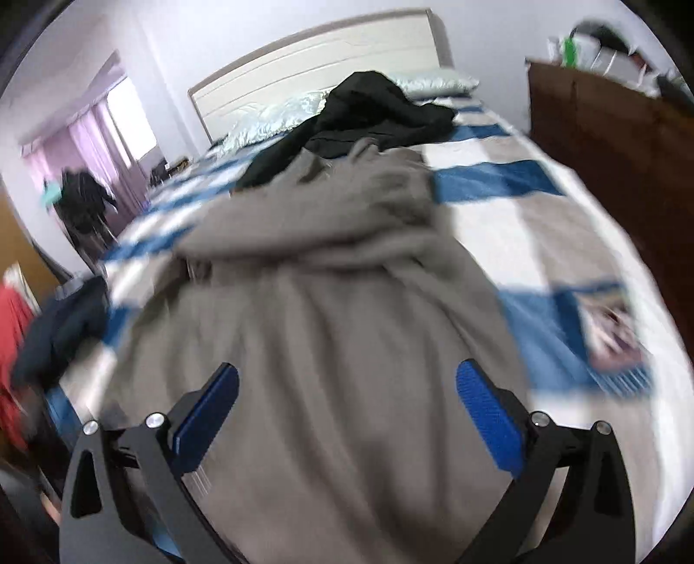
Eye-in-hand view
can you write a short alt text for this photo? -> a gripper with blue pads reaches toward a bed covered with rumpled gray-brown fabric and a striped bedspread.
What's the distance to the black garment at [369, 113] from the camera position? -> about 657 mm
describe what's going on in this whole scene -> it's a bedroom seen from behind an open two-fingered gripper, facing a bed with a pale curved headboard. a big gray-brown cloth and something black are bunched up on the bed. there are clothes off to the left, and a window with pinkish-purple curtains in the back.
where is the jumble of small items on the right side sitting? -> it's on top of the dark brown piece of furniture beside the bed.
